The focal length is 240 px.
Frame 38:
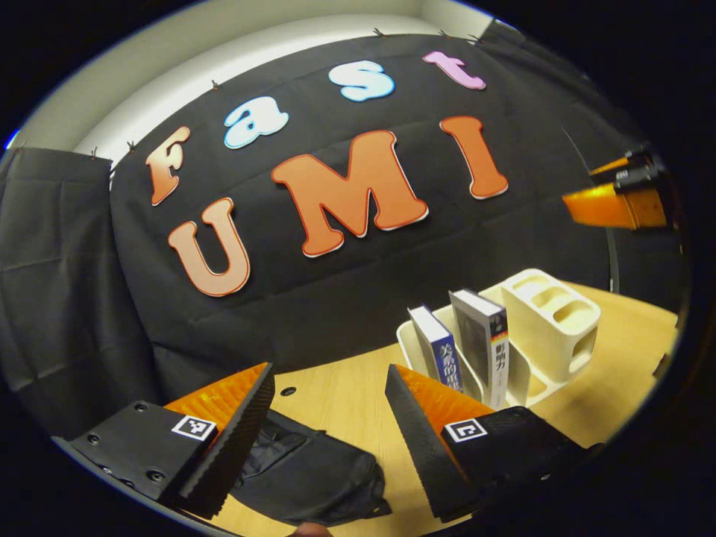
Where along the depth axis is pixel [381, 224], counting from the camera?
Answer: 26.2 in
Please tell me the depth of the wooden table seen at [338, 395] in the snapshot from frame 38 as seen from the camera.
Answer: 22.8 in
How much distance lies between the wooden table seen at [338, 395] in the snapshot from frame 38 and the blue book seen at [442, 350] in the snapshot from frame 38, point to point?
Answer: 16.8 in
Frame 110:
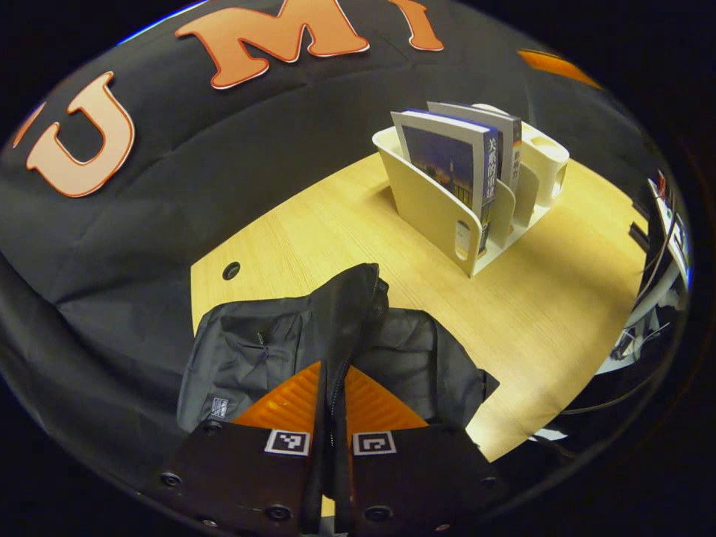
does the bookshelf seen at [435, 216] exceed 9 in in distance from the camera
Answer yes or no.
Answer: yes
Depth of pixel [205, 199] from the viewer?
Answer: 19.2 in
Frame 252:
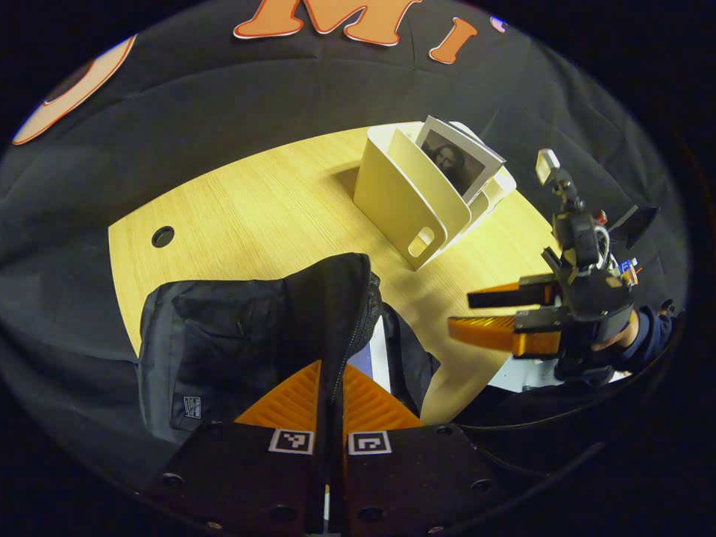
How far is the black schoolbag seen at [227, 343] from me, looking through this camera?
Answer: 10.7 in
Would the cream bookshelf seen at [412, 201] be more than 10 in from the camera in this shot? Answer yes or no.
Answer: yes
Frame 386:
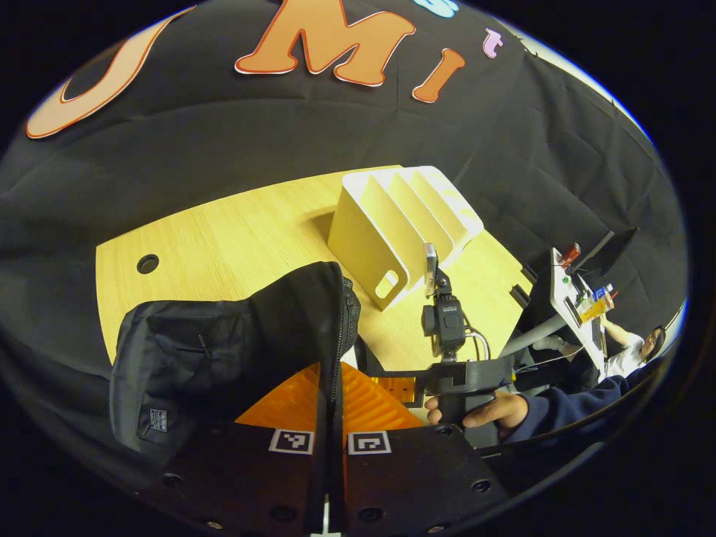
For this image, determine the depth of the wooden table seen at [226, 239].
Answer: 19.0 in
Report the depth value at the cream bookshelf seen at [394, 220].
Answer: 18.7 in
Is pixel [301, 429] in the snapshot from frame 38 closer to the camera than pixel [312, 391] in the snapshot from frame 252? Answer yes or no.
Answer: no
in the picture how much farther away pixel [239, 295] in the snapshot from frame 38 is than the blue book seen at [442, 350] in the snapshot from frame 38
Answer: 17.2 in
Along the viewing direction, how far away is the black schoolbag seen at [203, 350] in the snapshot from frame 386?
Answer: 10.3 in
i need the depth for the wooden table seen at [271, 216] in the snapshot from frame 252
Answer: 17.7 in
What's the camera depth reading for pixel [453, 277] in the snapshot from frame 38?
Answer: 28.1 in
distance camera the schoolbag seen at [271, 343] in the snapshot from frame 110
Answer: 12.6 in
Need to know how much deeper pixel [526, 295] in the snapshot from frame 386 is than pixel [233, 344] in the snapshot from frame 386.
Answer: 14.3 in
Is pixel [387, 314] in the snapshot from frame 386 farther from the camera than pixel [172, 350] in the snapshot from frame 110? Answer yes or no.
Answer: no
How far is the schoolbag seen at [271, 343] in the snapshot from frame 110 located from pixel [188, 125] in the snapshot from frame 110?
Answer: 20.7 in
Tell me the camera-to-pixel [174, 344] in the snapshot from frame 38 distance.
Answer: 30.3 in
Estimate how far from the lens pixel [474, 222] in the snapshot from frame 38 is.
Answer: 25.7 in
